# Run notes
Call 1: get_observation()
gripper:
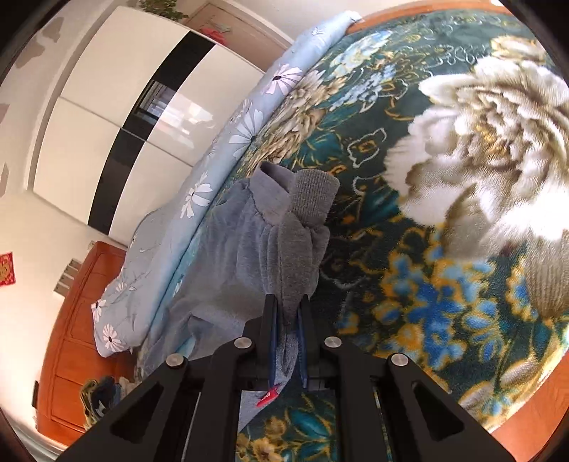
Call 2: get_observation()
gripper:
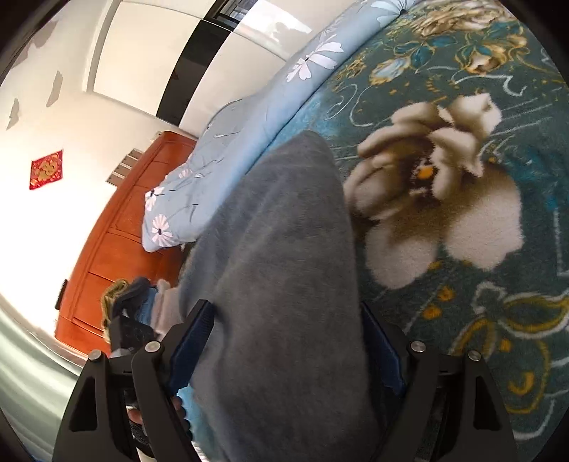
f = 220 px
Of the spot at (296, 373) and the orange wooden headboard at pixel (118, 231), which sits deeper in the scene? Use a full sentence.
Comparing how far the spot at (296, 373) and the orange wooden headboard at pixel (118, 231) are from the camera, the farther is the orange wooden headboard at pixel (118, 231).
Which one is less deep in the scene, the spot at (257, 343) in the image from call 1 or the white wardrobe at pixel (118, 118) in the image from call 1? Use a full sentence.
Between the white wardrobe at pixel (118, 118) in the image from call 1 and the spot at (257, 343) in the image from call 1, the nearer to the camera turns out to be the spot at (257, 343) in the image from call 1.
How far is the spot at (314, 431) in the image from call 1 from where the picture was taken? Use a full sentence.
In camera coordinates, the spot at (314, 431) in the image from call 1 has a depth of 0.122m.
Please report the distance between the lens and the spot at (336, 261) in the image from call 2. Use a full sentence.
The image puts the spot at (336, 261) in the image from call 2 at a depth of 0.105m.
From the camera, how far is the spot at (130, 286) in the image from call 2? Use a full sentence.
The spot at (130, 286) in the image from call 2 has a depth from the camera of 0.500m.
